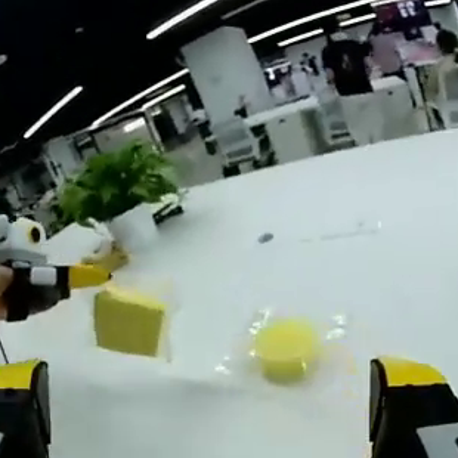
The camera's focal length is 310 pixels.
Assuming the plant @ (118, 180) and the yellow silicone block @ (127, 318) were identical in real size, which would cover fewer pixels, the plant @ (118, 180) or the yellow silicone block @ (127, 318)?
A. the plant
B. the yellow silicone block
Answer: A.
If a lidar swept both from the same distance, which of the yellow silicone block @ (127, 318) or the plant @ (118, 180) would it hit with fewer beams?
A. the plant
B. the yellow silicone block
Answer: B.
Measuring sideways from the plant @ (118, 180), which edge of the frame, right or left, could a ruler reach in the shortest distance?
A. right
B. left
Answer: B.
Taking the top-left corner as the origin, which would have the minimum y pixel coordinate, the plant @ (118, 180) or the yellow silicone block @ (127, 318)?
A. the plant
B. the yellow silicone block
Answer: A.
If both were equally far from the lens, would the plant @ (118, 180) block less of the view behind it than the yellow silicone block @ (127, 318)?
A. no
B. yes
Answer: A.
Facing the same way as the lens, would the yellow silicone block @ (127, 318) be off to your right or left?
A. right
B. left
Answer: B.
